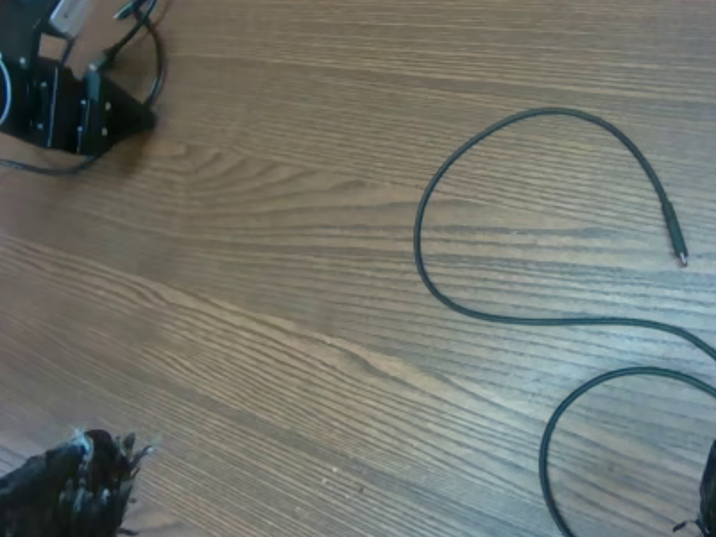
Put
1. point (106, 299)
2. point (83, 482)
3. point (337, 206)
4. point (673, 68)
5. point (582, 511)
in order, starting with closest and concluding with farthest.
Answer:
point (83, 482)
point (582, 511)
point (673, 68)
point (337, 206)
point (106, 299)

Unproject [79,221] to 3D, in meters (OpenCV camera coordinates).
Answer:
(-0.258, -0.045, 0.573)

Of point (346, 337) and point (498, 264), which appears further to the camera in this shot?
point (346, 337)

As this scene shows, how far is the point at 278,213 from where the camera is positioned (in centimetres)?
47.5

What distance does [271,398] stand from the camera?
1.441 feet

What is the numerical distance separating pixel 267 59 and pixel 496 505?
1.324 ft

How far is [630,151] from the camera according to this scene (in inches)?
14.25

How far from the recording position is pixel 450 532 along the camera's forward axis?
1.187 feet

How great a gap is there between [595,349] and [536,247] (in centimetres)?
7.6

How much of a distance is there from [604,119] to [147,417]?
0.413 m

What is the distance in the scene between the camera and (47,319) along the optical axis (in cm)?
56.1

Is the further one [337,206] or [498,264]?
[337,206]

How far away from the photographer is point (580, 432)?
340 millimetres

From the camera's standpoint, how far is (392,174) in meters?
0.437

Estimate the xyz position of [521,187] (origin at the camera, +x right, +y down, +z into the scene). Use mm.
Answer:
(113, -56, 390)

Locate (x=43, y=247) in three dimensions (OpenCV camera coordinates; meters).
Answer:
(-0.296, -0.020, 0.586)

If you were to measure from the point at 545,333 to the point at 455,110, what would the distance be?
17.9cm

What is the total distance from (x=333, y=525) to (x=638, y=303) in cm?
24.6

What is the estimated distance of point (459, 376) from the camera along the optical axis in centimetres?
38.0

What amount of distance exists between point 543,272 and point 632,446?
117 mm

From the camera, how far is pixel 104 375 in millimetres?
515

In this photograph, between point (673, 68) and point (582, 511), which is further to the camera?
point (673, 68)

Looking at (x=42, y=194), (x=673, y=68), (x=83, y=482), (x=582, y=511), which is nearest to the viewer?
(x=83, y=482)
